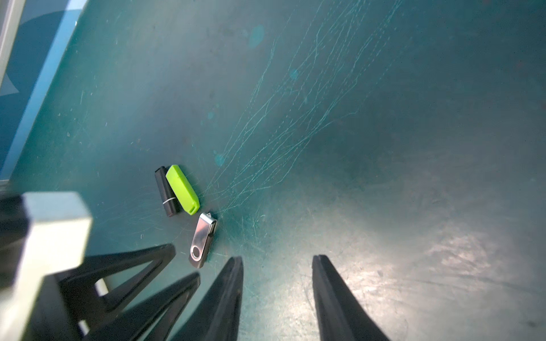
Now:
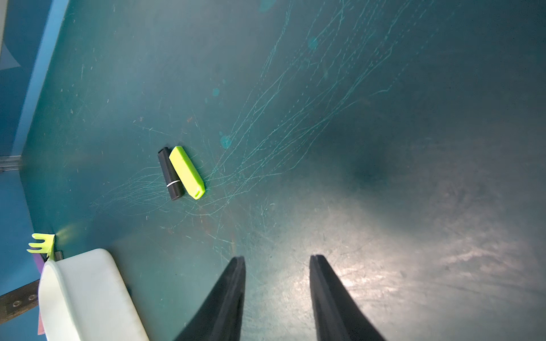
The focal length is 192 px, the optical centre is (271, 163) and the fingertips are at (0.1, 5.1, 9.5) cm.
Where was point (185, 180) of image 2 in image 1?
[180, 197]
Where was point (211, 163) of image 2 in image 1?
[206, 180]
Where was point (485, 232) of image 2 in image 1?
[441, 229]
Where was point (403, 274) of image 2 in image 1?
[380, 273]
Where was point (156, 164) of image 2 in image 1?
[152, 183]
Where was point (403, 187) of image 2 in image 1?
[373, 194]
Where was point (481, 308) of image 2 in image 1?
[445, 298]
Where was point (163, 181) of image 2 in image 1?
[159, 199]
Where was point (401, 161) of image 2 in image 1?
[371, 171]
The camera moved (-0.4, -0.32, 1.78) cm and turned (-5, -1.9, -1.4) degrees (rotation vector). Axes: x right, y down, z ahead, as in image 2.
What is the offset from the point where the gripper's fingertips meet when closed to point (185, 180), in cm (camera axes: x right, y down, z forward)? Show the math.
In image 1: (180, 197)
Lens distortion: small
With the camera's turn undone = (180, 197) rotated by (5, 1.9, 1.4) degrees = (188, 177)
Shift in x = 188 - 185 = 3 px, too small to triangulate
Depth ≈ 20.8 cm
Right of the camera ≈ -9.4 cm
Down from the camera ≈ 1.7 cm
From the fingertips = (right, down, depth) - fingertips = (-9.4, 1.7, 20.8) - (0.1, 5.1, 9.5) = (-9.5, -3.4, 11.3) cm
Is that point where the fingertips would close? no
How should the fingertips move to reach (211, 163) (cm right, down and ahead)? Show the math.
In image 1: (206, 180)
Lens distortion: small
With the camera's turn undone = (206, 180) rotated by (5, 1.9, 1.4) degrees = (213, 162)
Shift in x = 213 - 211 = 2 px, too small to triangulate
Depth ≈ 19.8 cm
Right of the camera = (x - centre x) · depth / focal length = (211 - 271) · 19.8 / 192 = -6.2 cm
Down from the camera = (y - centre y) · depth / focal length = (163 - 163) · 19.8 / 192 = 0.0 cm
From the fingertips = (right, down, depth) - fingertips = (-6.2, 0.0, 19.8) - (0.1, 5.1, 9.5) = (-6.3, -5.1, 10.3) cm
Is that point where the fingertips would close? no
